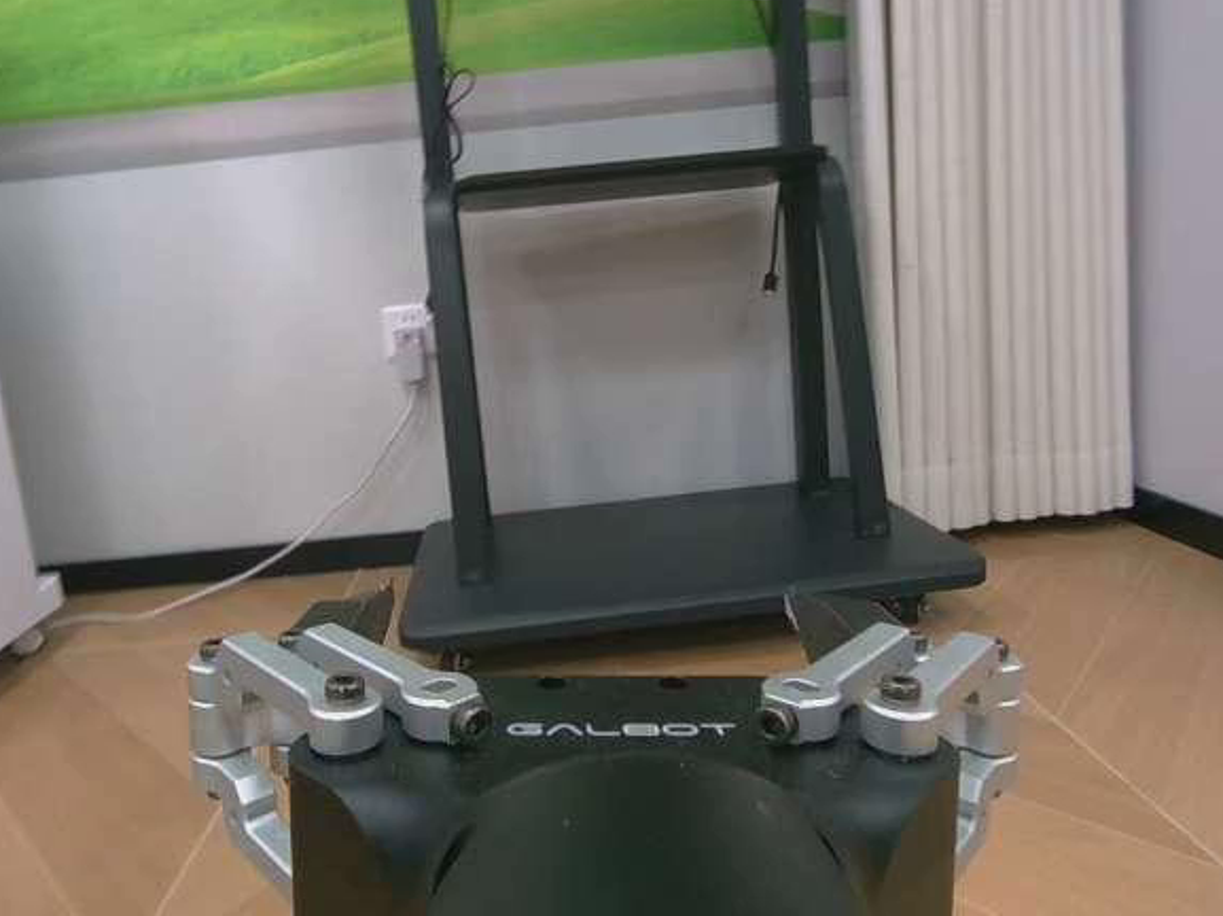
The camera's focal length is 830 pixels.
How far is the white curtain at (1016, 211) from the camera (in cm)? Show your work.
Physical size ≈ 37.3 cm
Endpoints: (866, 215), (1126, 209)
Size in pixels = √((1126 - 866)² + (215 - 209)²) = 260 px
Distance from the camera = focal length × physical size / size in pixels = 830 × 37.3 / 260 = 119.1 cm
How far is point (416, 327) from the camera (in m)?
1.335
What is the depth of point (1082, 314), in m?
1.205
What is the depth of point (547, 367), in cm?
136.1
